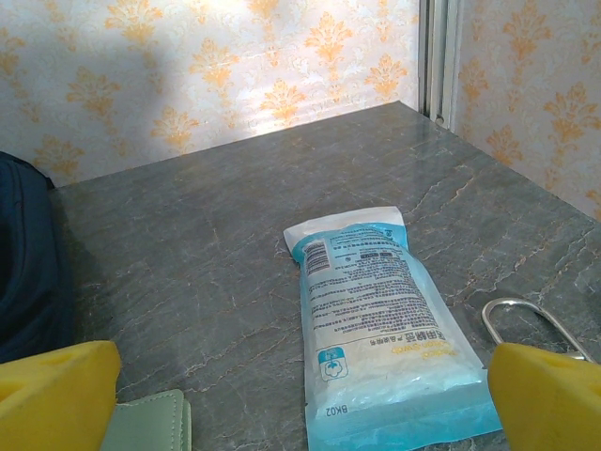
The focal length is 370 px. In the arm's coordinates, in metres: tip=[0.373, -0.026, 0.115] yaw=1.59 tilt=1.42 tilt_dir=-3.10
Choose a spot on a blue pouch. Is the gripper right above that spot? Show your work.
Blue pouch: pixel (380, 329)
Where the gripper would land: below the picture
Gap right in the picture ≈ 0.027 m
Gap up in the picture ≈ 0.077 m
Picture right, in the arm's axes = (cos(yaw), sin(yaw)) = (cos(1.59), sin(1.59)) = (-0.019, 1.000)
Picture up, in the arm's axes = (-sin(yaw), cos(yaw)) = (-1.000, -0.019)
Move = gap right × picture right + gap up × picture up = 0.027 × (-0.019, 1.000) + 0.077 × (-1.000, -0.019) = (-0.078, 0.026) m
New position = tip + move = (0.373, -0.026) + (-0.078, 0.026) = (0.295, 0.000) m
Length of the move = √((-0.078)² + 0.026²) = 0.082 m
Lined up (within 0.02 m)? 0.082 ≥ 0.02, so no
